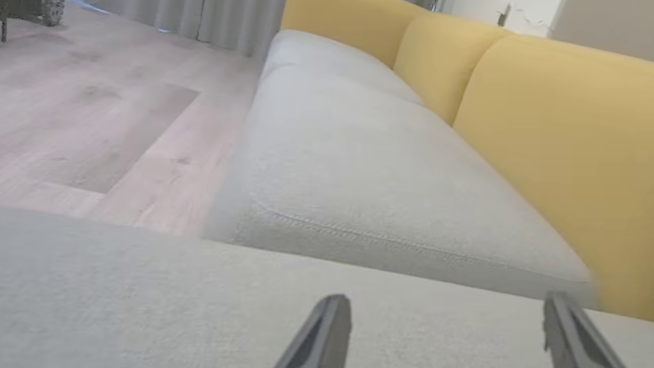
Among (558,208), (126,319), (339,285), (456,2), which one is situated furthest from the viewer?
(456,2)

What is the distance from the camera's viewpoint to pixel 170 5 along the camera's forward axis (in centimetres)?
329.5

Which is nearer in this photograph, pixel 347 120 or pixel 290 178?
pixel 290 178

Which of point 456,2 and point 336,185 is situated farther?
point 456,2

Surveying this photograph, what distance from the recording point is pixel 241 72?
9.244 feet

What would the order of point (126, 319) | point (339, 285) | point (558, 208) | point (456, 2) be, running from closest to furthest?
point (126, 319), point (339, 285), point (558, 208), point (456, 2)

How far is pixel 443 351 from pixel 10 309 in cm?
24.9

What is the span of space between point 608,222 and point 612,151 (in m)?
0.133

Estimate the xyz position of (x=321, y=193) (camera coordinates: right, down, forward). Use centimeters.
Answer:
(-0.5, 1.3, 63.1)

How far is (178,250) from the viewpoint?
1.263 feet

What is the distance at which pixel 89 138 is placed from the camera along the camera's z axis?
148.6 cm

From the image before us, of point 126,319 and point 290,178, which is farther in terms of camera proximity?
point 290,178

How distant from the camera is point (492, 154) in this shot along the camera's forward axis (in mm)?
1219

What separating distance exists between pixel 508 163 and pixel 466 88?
0.486m

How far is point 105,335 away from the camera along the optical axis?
0.926 ft

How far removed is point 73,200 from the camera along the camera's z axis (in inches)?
45.07

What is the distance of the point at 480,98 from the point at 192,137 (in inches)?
36.04

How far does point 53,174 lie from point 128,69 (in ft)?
3.651

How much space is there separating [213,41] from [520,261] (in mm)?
3057

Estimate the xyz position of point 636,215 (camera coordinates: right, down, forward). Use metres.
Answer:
(0.468, 0.045, 0.676)

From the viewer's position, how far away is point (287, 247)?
592 mm

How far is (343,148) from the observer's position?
2.609 ft

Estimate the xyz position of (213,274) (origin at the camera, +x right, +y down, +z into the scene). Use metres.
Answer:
(-0.076, 0.063, 0.360)
